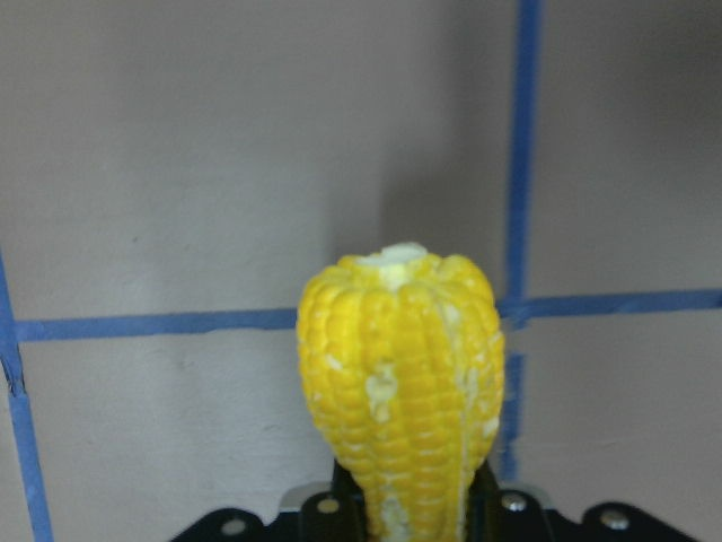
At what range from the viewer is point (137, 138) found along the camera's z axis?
0.254 meters

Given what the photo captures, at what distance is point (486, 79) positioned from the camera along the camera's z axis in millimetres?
253

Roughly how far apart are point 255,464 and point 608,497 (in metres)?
0.207

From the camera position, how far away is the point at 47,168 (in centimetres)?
25.5

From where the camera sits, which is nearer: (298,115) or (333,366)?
(333,366)

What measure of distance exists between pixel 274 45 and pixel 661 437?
0.980ft

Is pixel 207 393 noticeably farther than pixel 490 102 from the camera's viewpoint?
Yes

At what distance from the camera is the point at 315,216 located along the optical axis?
0.264m

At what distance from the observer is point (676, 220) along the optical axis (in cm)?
27.2

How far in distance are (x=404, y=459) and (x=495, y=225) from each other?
167 millimetres

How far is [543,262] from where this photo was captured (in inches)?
10.74

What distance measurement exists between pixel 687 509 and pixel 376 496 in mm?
277

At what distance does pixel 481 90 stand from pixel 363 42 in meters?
0.061

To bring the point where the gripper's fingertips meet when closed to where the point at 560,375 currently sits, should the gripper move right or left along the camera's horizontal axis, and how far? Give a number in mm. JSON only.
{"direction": "right", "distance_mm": 95}

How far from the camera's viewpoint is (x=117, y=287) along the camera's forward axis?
0.267 m

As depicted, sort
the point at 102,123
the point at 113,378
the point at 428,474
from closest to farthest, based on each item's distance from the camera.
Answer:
the point at 428,474 < the point at 102,123 < the point at 113,378

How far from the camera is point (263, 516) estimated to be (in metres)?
0.298

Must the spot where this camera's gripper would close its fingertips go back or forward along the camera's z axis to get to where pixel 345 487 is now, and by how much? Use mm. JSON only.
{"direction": "back", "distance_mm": 33}

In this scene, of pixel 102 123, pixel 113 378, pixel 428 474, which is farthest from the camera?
pixel 113 378

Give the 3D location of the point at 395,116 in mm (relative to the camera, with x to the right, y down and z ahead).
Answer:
(14, -75, 256)

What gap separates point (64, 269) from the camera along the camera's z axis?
0.869 ft

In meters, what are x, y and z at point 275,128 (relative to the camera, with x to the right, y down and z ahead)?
(-0.044, -0.069, 0.255)

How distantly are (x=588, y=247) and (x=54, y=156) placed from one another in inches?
10.71

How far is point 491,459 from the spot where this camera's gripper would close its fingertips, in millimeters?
156

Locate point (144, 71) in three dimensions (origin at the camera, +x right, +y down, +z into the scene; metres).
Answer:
(-0.105, -0.094, 0.248)

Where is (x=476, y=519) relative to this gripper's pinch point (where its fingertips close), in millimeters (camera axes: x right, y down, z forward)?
(15, 1, -36)

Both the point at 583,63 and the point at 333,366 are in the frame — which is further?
the point at 583,63
